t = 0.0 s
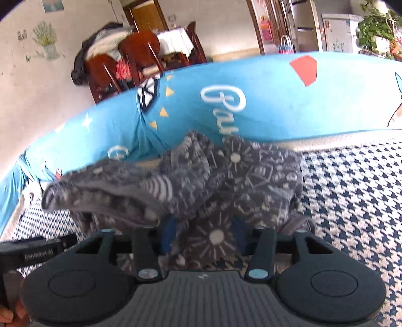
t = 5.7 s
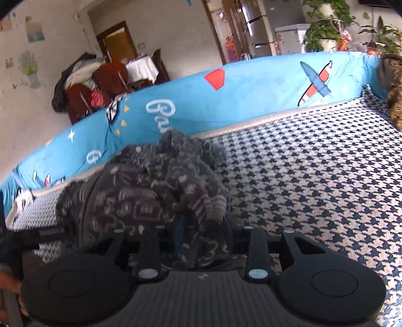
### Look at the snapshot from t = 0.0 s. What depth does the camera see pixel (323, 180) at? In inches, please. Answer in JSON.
{"result_in": 10.2}

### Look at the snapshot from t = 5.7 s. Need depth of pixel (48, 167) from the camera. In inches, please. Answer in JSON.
{"result_in": 23.5}

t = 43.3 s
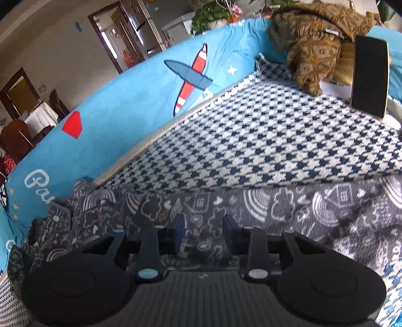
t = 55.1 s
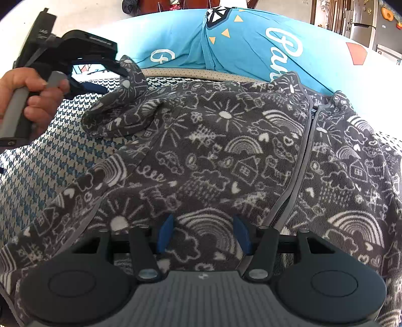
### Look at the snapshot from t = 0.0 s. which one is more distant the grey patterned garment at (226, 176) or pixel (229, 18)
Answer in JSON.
{"result": "pixel (229, 18)"}

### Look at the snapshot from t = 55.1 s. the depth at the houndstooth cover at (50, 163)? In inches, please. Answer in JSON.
{"result_in": 9.0}

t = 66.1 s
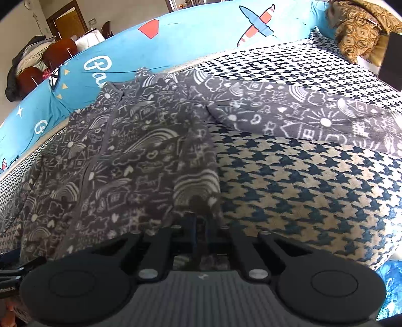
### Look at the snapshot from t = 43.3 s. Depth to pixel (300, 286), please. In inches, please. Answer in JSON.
{"result_in": 1.8}

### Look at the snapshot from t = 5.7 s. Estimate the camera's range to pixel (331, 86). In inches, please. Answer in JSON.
{"result_in": 17.0}

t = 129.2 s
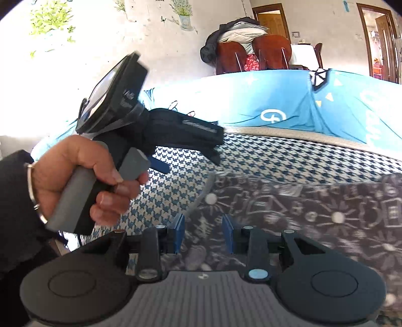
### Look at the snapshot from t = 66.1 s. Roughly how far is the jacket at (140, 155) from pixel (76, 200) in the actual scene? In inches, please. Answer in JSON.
{"result_in": 4.7}

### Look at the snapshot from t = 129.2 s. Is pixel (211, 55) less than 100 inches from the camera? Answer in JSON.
{"result": true}

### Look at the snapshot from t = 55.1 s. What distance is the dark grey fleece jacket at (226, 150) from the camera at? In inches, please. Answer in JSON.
{"result_in": 8.2}

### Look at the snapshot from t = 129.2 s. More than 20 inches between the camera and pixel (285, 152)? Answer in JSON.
{"result": false}

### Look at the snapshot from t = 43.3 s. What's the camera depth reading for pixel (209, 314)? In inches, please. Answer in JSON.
{"result_in": 1.6}

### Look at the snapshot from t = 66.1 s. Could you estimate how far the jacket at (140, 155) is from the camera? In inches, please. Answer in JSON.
{"result_in": 9.7}

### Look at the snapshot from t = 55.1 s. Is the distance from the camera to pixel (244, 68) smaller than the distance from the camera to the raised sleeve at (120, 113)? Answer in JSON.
{"result": false}

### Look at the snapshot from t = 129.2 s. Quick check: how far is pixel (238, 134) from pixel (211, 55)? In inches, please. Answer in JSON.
{"result_in": 54.2}

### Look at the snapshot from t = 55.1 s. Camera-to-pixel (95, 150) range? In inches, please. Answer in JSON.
{"result_in": 9.5}

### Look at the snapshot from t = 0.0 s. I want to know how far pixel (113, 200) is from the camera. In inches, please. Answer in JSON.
{"result_in": 8.1}

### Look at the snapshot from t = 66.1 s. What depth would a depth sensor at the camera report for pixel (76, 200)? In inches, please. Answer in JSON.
{"result_in": 8.9}

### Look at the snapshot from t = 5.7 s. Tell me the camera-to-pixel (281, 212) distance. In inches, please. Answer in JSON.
{"result_in": 10.3}

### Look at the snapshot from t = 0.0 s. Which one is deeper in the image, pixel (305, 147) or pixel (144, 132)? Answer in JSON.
{"result": "pixel (144, 132)"}

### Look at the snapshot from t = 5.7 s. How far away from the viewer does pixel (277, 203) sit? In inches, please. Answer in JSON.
{"result_in": 11.0}

